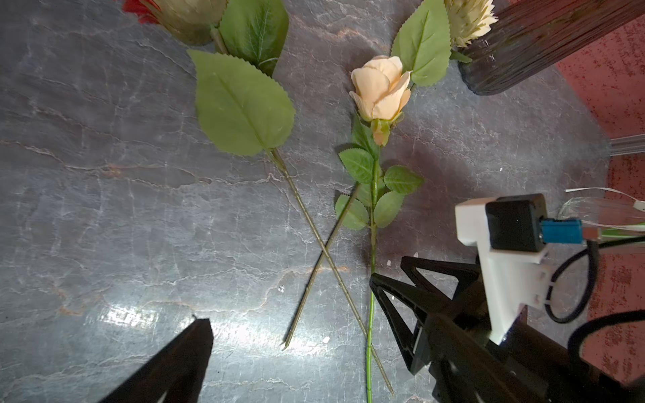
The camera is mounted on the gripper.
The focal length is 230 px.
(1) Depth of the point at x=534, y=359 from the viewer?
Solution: 14.9 centimetres.
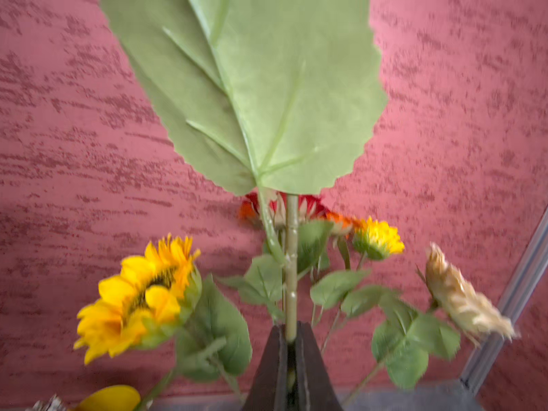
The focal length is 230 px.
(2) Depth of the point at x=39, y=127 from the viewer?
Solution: 31.7 centimetres.
